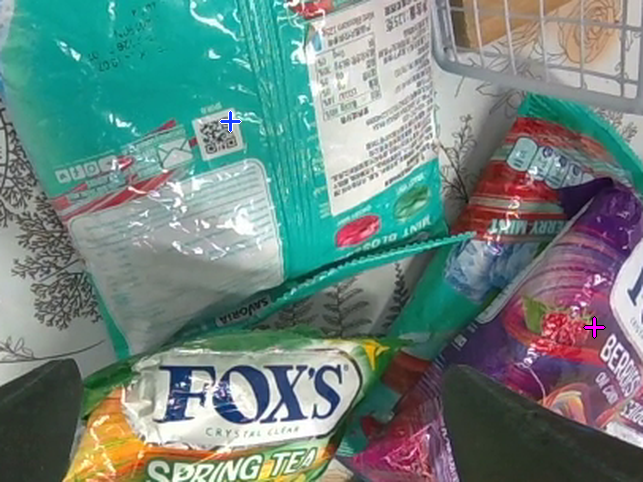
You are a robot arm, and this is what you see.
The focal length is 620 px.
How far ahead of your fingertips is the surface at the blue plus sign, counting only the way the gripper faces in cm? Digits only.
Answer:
6.3
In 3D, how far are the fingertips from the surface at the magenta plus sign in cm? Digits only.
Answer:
14.7
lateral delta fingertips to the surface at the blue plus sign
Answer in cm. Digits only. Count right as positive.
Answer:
-0.8
